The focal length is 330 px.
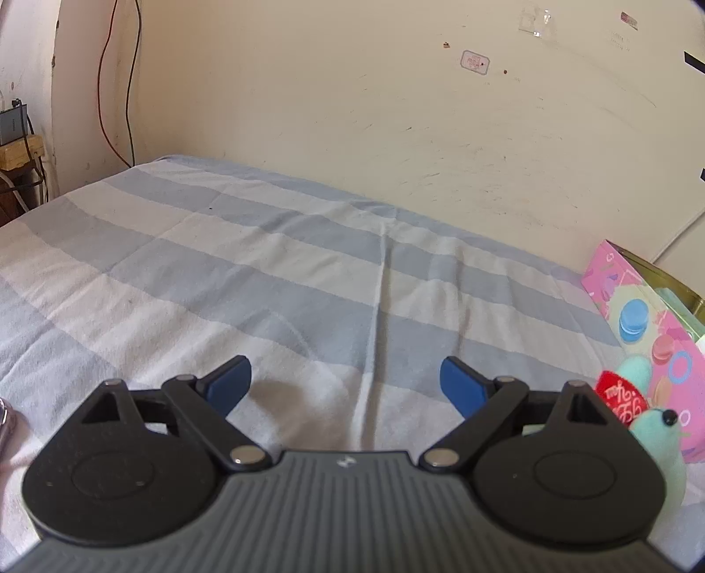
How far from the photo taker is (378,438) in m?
0.146

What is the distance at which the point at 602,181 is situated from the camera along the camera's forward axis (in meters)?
0.330

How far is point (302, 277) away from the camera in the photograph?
9.55 inches

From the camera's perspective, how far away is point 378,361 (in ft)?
0.618

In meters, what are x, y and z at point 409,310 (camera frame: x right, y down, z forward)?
(0.047, 0.019, 0.234)

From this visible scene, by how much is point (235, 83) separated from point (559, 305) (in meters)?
0.496

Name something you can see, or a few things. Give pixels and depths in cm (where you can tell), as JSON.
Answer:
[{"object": "bear", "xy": [648, 423]}, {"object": "bed", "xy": [272, 264], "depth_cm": 25.0}, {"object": "scuffed cream wall", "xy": [396, 110], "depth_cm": 36.6}]

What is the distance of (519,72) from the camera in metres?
0.296

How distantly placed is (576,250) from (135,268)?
52.9 cm

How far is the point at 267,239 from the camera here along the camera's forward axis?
0.279 m

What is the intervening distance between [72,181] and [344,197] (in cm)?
47.9

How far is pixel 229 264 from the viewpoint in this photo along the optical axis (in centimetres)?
23.8

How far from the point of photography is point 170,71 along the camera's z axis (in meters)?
0.385

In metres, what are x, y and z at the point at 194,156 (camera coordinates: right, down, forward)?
(-0.230, -0.196, 0.444)

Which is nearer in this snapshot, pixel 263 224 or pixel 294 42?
pixel 263 224

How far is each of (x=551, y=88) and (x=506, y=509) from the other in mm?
440

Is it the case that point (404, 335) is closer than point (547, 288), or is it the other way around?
point (404, 335)

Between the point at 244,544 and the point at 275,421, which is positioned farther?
the point at 275,421
